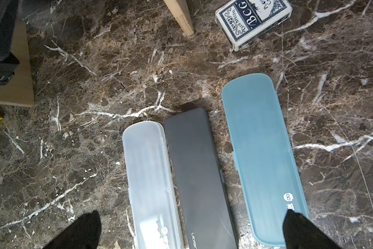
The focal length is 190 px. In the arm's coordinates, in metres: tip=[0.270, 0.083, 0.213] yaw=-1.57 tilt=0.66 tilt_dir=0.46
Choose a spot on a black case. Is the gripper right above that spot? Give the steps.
Black case: at (200, 184)
Spot straight below the gripper: (233, 165)
Gap right in the picture ≈ -0.048 m
Gap up in the picture ≈ -0.026 m
Picture right, in the arm's axes = (cos(yaw), sin(yaw)) = (cos(-1.57), sin(-1.57)) = (0.001, -1.000)
Picture up, in the arm's axes = (-sin(yaw), cos(yaw)) = (1.000, 0.001)
Move = gap right × picture right + gap up × picture up = -0.048 × (0.001, -1.000) + (-0.026) × (1.000, 0.001) = (-0.026, 0.048) m
New position = tip + move = (0.270, 0.083) + (-0.026, 0.048) = (0.244, 0.131) m
Length of the move = √((-0.026)² + 0.048²) = 0.055 m
Lined up (within 0.02 m)? 0.055 ≥ 0.02, so no
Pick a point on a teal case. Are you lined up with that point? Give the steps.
Teal case: at (262, 157)
Spot straight below the gripper: (233, 165)
Gap right in the picture ≈ 0.038 m
Gap up in the picture ≈ 0.013 m
Picture right, in the arm's axes = (cos(yaw), sin(yaw)) = (cos(-1.57), sin(-1.57)) = (0.001, -1.000)
Picture up, in the arm's axes = (-sin(yaw), cos(yaw)) = (1.000, 0.001)
Move = gap right × picture right + gap up × picture up = 0.038 × (0.001, -1.000) + 0.013 × (1.000, 0.001) = (0.013, -0.038) m
New position = tip + move = (0.270, 0.083) + (0.013, -0.038) = (0.283, 0.045) m
Length of the move = √(0.013² + (-0.038)²) = 0.040 m
Lined up (within 0.02 m)? 0.040 ≥ 0.02, so no
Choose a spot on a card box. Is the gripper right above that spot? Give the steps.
Card box: at (254, 11)
Spot straight below the gripper: (233, 165)
Gap right in the picture ≈ 0.033 m
Gap up in the picture ≈ 0.209 m
Picture right, in the arm's axes = (cos(yaw), sin(yaw)) = (cos(-1.57), sin(-1.57)) = (0.001, -1.000)
Picture up, in the arm's axes = (-sin(yaw), cos(yaw)) = (1.000, 0.001)
Move = gap right × picture right + gap up × picture up = 0.033 × (0.001, -1.000) + 0.209 × (1.000, 0.001) = (0.209, -0.033) m
New position = tip + move = (0.270, 0.083) + (0.209, -0.033) = (0.479, 0.050) m
Length of the move = √(0.209² + (-0.033)²) = 0.212 m
Lined up (within 0.02 m)? 0.212 ≥ 0.02, so no
